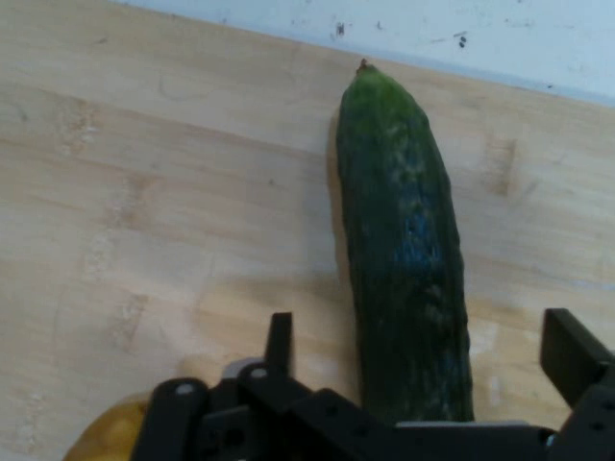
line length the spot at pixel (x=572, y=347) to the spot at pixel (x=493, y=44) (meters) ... 0.15
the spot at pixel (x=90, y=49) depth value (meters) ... 0.26
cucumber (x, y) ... (x=403, y=260)
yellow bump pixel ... (x=110, y=434)
